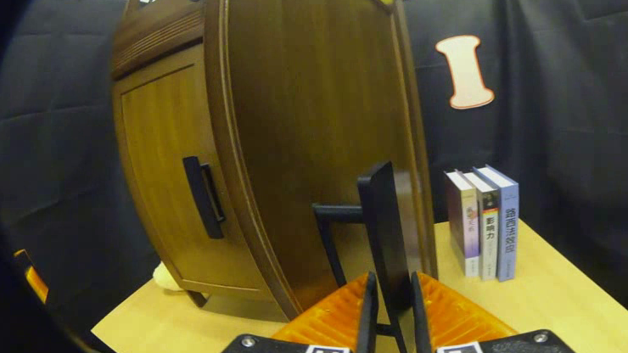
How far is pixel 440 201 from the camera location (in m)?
0.990

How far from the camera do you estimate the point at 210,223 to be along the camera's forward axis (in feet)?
1.290

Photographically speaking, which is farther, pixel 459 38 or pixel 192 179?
pixel 459 38

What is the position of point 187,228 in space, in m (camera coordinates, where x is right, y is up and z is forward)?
(-0.240, -0.109, 0.460)

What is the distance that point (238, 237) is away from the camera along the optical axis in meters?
0.431

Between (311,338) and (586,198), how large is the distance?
0.813 m

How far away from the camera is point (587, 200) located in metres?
0.456

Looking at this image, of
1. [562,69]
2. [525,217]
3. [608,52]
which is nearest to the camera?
[608,52]

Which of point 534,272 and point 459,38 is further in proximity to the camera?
point 459,38

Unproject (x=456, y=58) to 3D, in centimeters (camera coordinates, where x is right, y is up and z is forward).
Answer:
(49.9, 49.4, 81.3)

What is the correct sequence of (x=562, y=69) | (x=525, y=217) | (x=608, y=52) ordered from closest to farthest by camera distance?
(x=608, y=52) < (x=562, y=69) < (x=525, y=217)

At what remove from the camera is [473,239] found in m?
0.475

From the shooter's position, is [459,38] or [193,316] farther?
[459,38]

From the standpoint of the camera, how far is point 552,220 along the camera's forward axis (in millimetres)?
623

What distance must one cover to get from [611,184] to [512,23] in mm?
766

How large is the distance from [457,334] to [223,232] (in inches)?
16.46

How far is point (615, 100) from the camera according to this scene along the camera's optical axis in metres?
0.318

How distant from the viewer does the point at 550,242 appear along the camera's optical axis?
2.105ft

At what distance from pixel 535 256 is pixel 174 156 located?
0.775 m

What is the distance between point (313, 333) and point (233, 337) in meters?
0.531

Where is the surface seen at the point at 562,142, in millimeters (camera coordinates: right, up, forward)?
(697, 96, 535)

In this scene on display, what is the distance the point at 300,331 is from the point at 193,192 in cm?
34.4

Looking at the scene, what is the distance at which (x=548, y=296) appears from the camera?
0.325 metres
